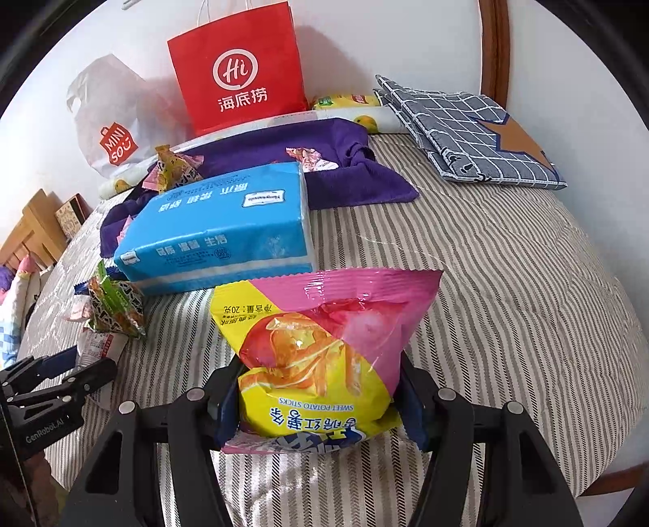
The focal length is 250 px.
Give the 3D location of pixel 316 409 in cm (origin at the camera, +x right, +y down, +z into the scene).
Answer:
(-0.1, 4.2, 7.5)

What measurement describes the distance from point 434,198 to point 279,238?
0.579ft

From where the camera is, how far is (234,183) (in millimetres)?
169

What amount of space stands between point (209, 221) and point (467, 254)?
0.197m

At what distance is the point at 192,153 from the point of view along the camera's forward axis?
1.144 feet

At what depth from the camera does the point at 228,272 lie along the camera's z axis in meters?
0.171

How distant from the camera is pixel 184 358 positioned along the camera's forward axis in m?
0.148

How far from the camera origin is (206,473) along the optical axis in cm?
4.4

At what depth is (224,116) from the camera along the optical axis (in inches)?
14.55

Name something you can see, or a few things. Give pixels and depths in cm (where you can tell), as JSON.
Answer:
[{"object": "blue tissue pack", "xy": [219, 231], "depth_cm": 14.2}, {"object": "red paper bag", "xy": [239, 73]}]

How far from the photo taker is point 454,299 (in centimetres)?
15.5

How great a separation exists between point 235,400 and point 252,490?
0.229ft

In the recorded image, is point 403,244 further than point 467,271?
Yes

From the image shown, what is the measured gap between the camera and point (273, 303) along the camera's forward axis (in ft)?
0.341

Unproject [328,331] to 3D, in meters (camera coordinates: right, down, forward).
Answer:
(0.003, 0.017, 0.085)

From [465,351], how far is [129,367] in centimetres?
23.9

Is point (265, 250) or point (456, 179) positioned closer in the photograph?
point (265, 250)

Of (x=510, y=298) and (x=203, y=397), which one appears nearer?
(x=203, y=397)
